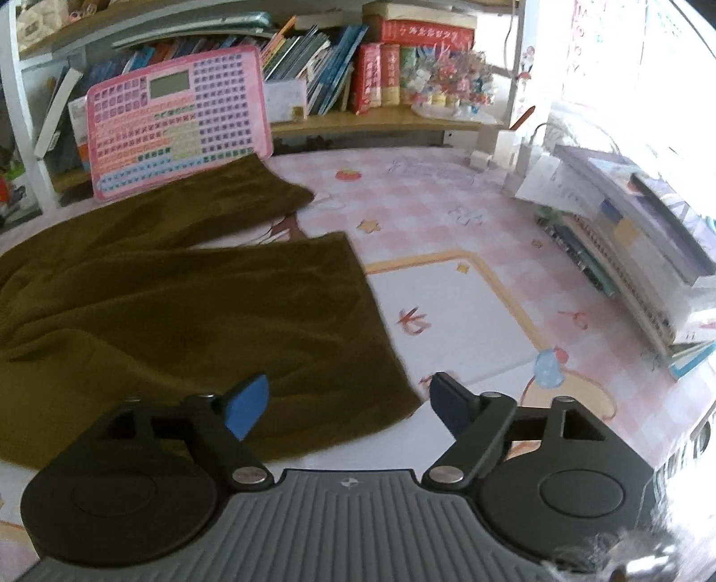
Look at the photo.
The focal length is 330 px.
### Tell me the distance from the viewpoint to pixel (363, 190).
about 42.1 centimetres

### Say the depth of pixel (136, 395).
about 19.1 centimetres

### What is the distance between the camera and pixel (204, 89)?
about 42.8 centimetres

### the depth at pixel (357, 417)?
about 19.6 centimetres

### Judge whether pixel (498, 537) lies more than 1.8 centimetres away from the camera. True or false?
true

